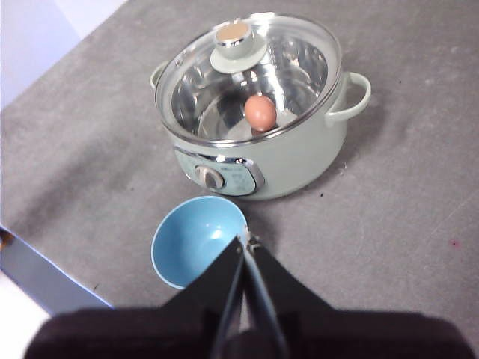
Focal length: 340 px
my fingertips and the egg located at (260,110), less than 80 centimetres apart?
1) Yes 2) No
1
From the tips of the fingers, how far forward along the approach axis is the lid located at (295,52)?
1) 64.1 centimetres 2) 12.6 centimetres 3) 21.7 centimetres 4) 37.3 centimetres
4
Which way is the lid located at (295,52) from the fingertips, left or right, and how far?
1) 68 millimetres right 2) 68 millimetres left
1
